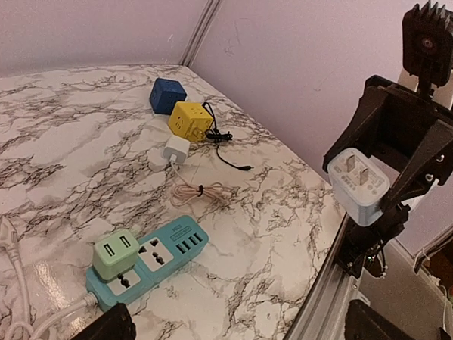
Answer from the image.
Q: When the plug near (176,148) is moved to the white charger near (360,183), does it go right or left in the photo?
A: right
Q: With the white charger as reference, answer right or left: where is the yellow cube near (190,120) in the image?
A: left
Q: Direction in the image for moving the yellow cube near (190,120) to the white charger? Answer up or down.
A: down
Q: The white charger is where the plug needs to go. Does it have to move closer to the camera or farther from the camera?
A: closer
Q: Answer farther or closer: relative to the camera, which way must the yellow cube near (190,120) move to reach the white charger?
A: closer
